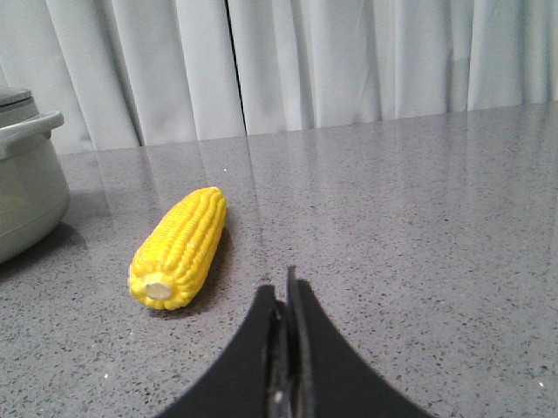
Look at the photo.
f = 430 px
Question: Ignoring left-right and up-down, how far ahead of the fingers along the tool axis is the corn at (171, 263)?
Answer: 5.8 inches

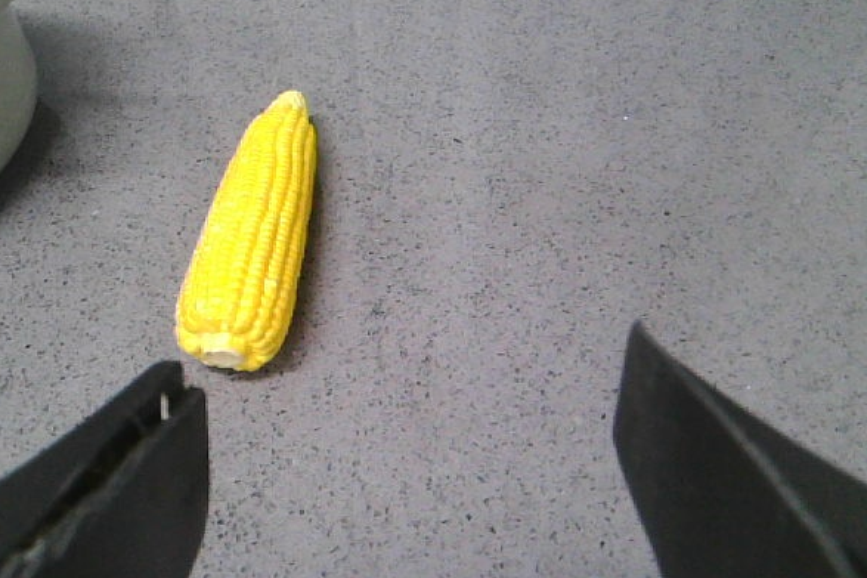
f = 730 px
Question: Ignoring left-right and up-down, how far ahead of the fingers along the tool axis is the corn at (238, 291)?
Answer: 7.2 inches

